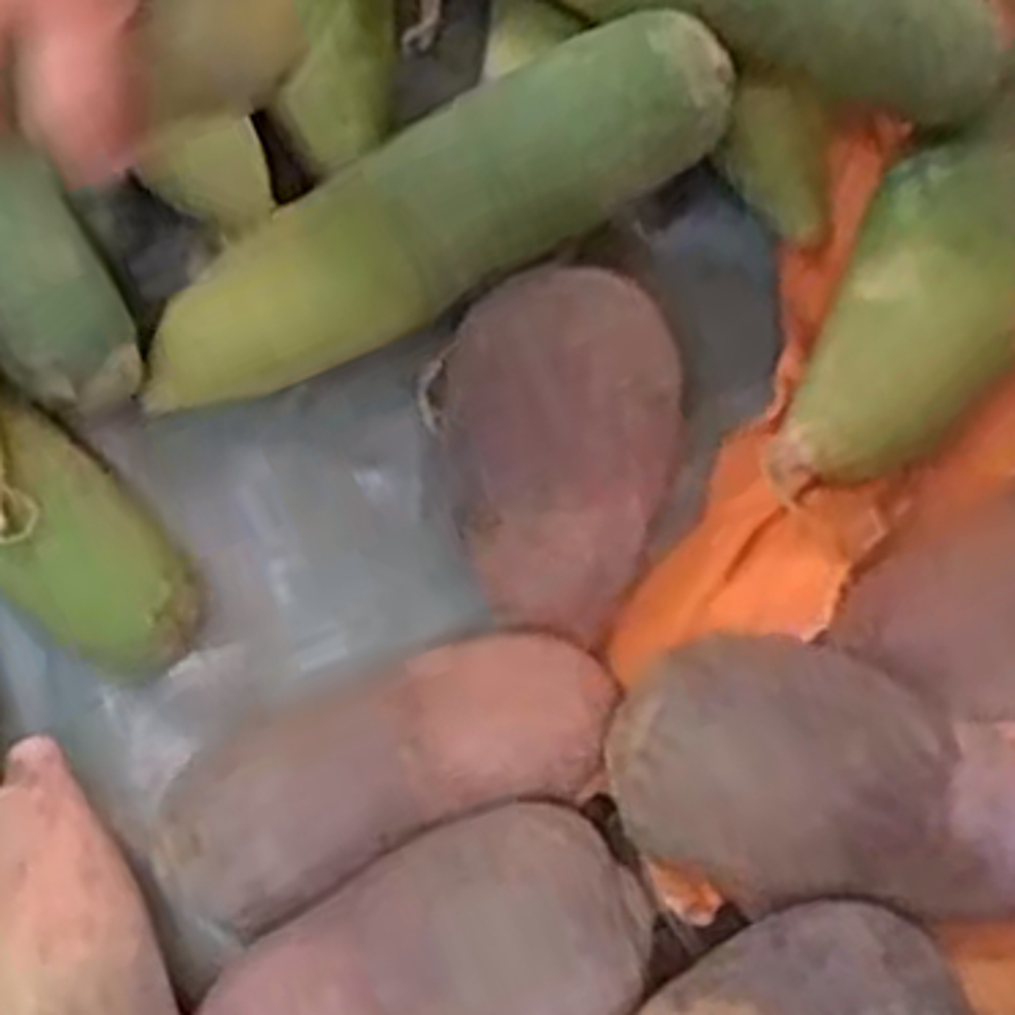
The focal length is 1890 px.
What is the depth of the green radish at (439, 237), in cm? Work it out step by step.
Opposite edges: (145, 389), (729, 58)
Actual span ~ 21.8 cm
Apparent span = sqrt((729 - 145)**2 + (389 - 58)**2) = 671 px
Depth = focal length * actual span / apparent span = 1890 * 21.8 / 671 = 61.4 cm
